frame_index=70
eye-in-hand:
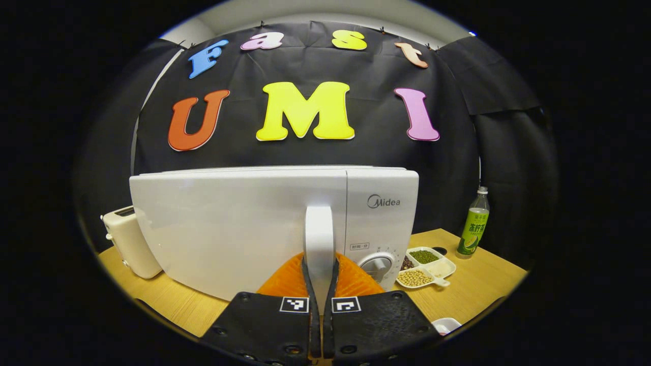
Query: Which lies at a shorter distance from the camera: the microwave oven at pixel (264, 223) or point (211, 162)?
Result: the microwave oven at pixel (264, 223)
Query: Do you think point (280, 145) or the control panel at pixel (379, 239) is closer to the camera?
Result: the control panel at pixel (379, 239)
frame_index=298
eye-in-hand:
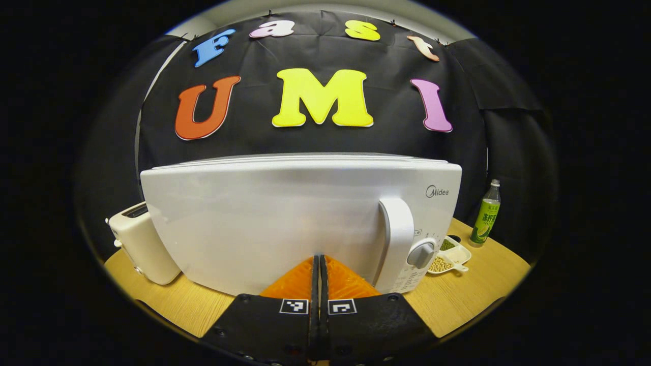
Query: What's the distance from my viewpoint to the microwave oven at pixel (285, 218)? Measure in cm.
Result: 12.5 centimeters
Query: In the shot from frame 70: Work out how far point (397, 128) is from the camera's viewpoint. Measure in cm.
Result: 53.5 centimeters
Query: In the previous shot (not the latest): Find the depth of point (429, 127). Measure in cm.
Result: 52.8 centimeters
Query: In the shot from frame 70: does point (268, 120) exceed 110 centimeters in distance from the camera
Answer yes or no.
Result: no
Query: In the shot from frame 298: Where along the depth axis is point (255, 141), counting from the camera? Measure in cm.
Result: 49.5 centimeters
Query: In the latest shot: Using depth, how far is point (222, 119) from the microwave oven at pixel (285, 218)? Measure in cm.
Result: 55.6 centimeters
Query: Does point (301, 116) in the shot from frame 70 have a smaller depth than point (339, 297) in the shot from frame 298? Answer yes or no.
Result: no
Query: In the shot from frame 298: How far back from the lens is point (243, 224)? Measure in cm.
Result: 12.5 centimeters
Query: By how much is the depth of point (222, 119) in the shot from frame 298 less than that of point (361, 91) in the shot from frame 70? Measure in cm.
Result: 7.8 centimeters
